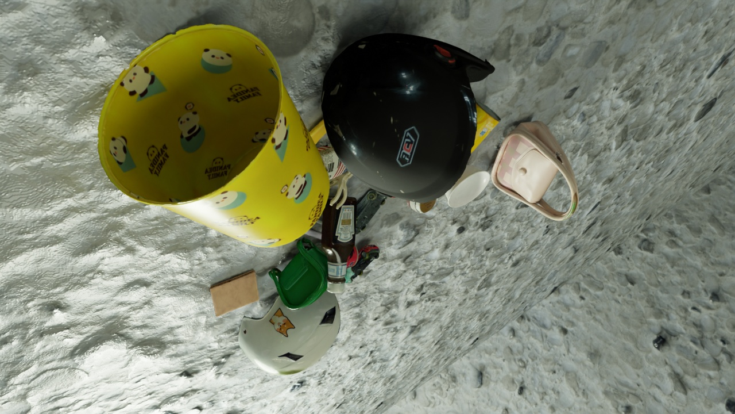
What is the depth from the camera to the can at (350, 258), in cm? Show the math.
Edges: (325, 253), (358, 251)
Actual size parallel to the image plane: about 7.7 cm
Size in the image = sqrt((358 - 325)^2 + (253 - 251)^2) = 33 px
Focal length: about 530 px
Depth = focal length * actual size / size in the image = 530 * 7.7 / 33 = 123.7 cm
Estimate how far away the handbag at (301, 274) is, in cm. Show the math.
Edges: (324, 253), (281, 299)
Actual size parallel to the image plane: about 13.7 cm
Size in the image = sqrt((324 - 281)^2 + (299 - 253)^2) = 63 px
Depth = focal length * actual size / size in the image = 530 * 13.7 / 63 = 115.3 cm
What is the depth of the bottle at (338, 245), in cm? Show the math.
Edges: (345, 200), (342, 291)
Actual size parallel to the image plane: about 18.5 cm
Size in the image = sqrt((345 - 342)^2 + (291 - 200)^2) = 91 px
Depth = focal length * actual size / size in the image = 530 * 18.5 / 91 = 107.7 cm
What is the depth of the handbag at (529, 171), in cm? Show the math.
Edges: (496, 155), (578, 203)
Actual size parallel to the image plane: about 22.5 cm
Size in the image = sqrt((578 - 496)^2 + (203 - 155)^2) = 95 px
Depth = focal length * actual size / size in the image = 530 * 22.5 / 95 = 125.5 cm
